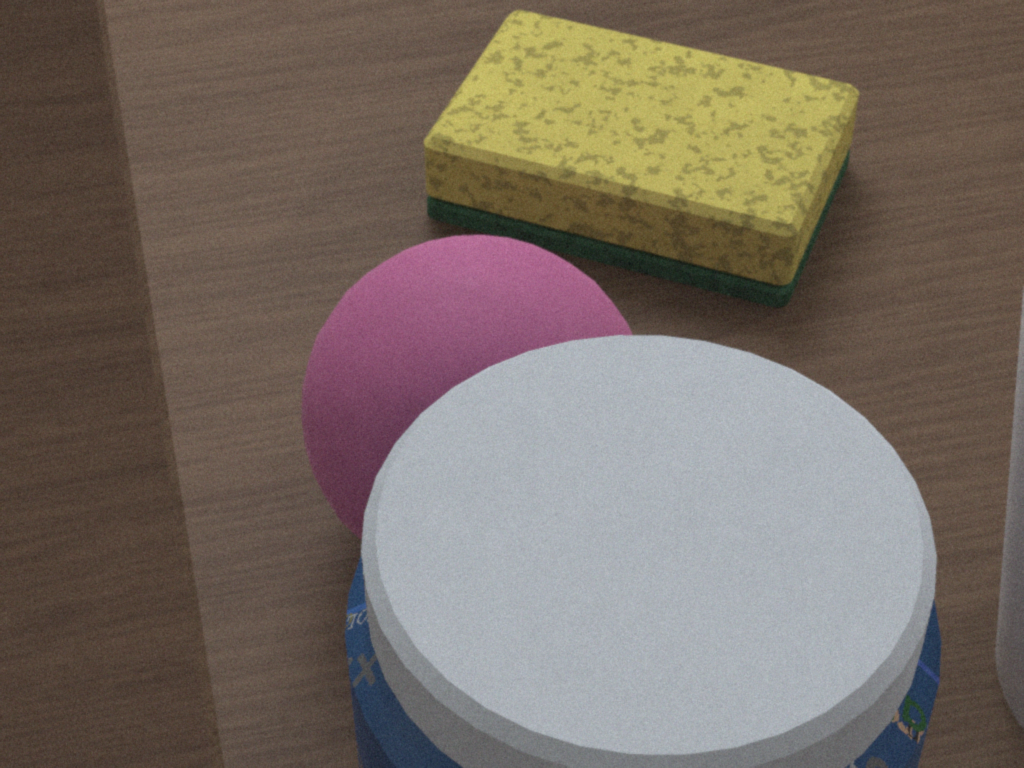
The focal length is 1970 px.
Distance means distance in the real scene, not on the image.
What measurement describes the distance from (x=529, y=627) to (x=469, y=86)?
0.779 ft

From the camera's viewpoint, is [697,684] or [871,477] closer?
[697,684]

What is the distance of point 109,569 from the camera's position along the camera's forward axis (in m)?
1.277

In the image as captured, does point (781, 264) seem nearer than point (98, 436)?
Yes

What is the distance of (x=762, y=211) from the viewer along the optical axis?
43.2 centimetres

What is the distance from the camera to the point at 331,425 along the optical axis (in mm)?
357

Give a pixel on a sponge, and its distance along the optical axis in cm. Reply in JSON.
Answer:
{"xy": [643, 156], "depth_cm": 44.6}

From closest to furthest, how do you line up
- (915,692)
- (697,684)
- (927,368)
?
(697,684) → (915,692) → (927,368)

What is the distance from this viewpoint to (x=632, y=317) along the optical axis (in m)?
0.444

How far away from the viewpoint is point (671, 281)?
452 mm

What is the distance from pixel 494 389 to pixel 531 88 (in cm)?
19.7

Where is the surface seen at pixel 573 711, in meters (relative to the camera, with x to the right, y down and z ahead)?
(0.008, 0.040, 0.241)

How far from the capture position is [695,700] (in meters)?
0.242

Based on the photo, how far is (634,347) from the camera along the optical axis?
0.936 ft

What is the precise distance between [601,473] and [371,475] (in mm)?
93

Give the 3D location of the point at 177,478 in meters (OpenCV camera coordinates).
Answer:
(-0.070, 0.020, 0.411)

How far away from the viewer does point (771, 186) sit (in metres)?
0.438

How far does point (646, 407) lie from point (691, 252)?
17.0 cm
